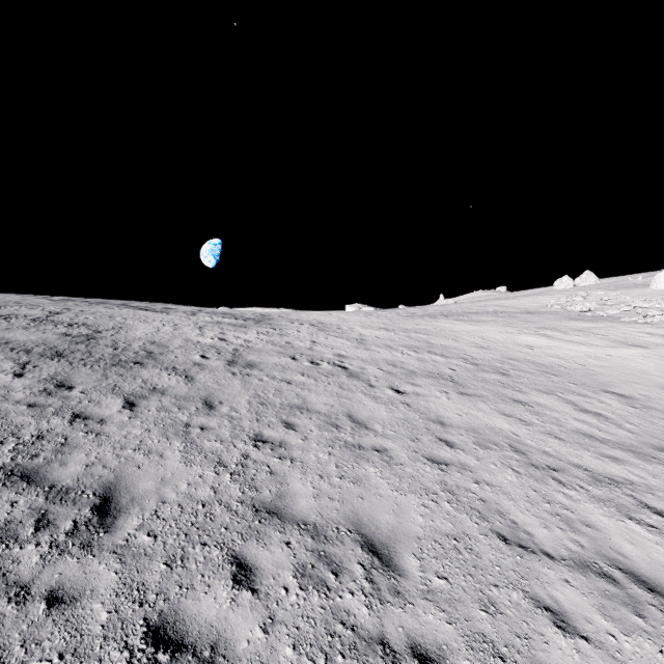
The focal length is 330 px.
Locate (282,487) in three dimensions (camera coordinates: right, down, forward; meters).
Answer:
(-0.91, 2.87, 6.13)

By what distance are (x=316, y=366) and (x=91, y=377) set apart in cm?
768

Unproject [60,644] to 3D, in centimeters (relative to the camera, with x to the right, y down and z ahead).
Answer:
(-271, 312, 332)

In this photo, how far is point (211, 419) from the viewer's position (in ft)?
27.2

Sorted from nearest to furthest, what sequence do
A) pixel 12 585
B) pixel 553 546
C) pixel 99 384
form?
pixel 12 585
pixel 553 546
pixel 99 384

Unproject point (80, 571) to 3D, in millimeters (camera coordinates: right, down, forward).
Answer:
(-3087, 2935, 4074)

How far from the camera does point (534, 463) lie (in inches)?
313

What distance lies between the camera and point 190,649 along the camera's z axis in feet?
11.3

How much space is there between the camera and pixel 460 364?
51.4ft

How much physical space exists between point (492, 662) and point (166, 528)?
445 centimetres

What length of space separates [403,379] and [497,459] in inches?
213

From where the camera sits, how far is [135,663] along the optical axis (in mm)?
3256

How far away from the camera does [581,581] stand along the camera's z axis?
4918 mm

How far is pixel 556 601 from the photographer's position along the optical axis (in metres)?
4.55

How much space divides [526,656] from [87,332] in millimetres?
19212

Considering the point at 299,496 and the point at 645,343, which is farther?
the point at 645,343

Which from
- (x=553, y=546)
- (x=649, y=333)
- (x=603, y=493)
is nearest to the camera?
(x=553, y=546)

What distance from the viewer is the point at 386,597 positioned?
4301 millimetres

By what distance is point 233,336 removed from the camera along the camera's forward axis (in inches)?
734

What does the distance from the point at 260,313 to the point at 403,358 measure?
70.6 ft

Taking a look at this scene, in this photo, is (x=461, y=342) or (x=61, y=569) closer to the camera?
(x=61, y=569)

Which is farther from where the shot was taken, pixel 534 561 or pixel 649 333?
pixel 649 333

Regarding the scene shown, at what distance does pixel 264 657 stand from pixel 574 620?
3.96 meters
